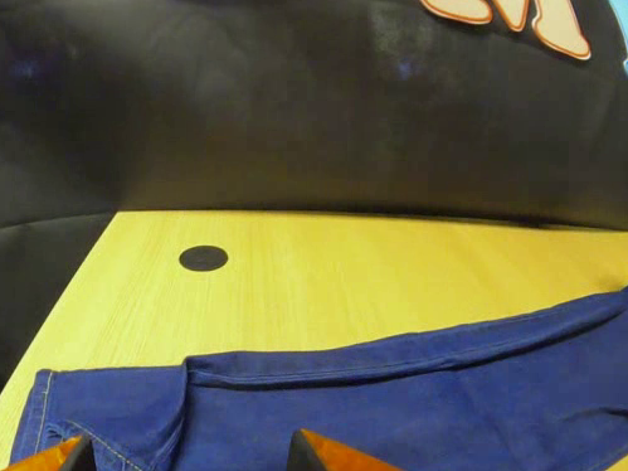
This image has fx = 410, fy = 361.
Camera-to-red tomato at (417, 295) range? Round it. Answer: There isn't a red tomato in this view.
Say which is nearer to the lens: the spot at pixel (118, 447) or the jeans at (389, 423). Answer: The spot at pixel (118, 447) is nearer the lens.
